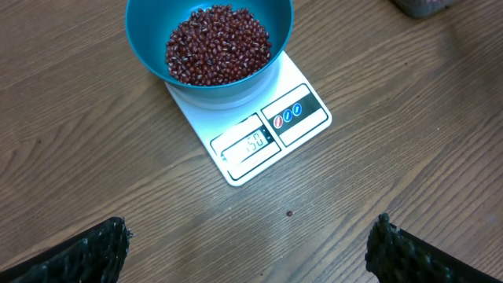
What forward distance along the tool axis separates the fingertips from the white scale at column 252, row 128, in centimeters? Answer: That'd be 21.3 cm.
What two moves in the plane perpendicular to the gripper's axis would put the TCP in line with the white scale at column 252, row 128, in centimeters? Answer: It's 0.1 cm right and 4.9 cm down in the gripper's frame.
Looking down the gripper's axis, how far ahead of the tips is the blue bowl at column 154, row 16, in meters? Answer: Estimated 0.245 m.
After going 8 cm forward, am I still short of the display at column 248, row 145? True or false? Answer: true
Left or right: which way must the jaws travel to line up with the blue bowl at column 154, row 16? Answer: For the blue bowl at column 154, row 16, it's left.
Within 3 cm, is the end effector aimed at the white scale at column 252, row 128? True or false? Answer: false
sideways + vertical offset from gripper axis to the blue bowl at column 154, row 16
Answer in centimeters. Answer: The sideways and vertical offset from the gripper's axis to the blue bowl at column 154, row 16 is 10.9 cm left and 7.4 cm up.
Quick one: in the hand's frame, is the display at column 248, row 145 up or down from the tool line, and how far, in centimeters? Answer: The TCP, moving up or down in the gripper's frame to center on the display at column 248, row 145, needs to go 6.6 cm down.
